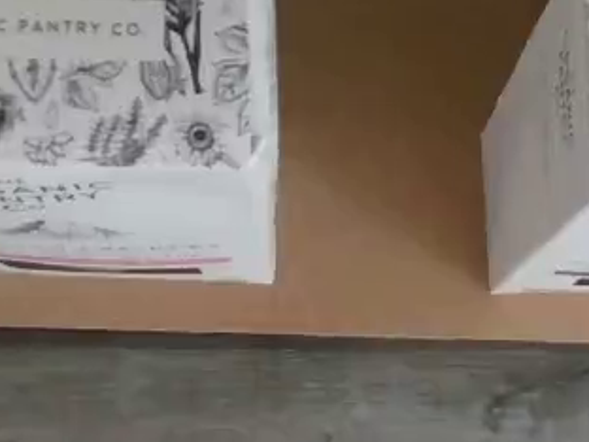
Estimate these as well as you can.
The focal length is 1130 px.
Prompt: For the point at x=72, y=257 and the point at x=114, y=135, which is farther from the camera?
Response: the point at x=72, y=257

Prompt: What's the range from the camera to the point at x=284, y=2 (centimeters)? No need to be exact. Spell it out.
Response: forty-seven centimetres

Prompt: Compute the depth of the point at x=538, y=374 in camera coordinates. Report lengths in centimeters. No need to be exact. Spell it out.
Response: fifty-one centimetres

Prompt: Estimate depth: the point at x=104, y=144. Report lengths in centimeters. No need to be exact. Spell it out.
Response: twenty-seven centimetres

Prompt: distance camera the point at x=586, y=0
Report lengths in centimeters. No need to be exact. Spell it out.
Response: twenty-eight centimetres

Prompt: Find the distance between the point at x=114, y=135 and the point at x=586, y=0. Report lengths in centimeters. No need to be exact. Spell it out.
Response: twelve centimetres

